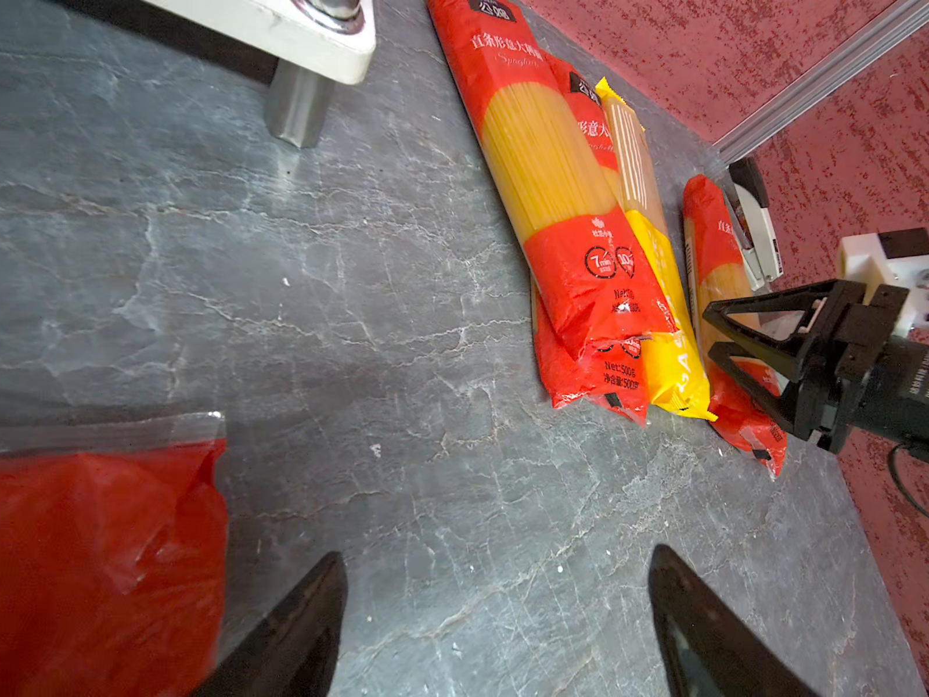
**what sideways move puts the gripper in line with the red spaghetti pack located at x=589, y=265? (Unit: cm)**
5.6 cm to the right

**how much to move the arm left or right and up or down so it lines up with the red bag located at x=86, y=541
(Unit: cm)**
9.7 cm to the left, 0.7 cm up

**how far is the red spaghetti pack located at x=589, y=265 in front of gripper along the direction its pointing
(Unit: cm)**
16.3 cm

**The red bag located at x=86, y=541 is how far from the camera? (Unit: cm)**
9.3 cm

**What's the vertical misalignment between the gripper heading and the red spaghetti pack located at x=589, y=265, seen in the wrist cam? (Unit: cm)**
2.4 cm up

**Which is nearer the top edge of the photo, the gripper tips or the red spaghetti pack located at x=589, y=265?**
the red spaghetti pack located at x=589, y=265

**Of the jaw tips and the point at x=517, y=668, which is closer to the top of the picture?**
the jaw tips

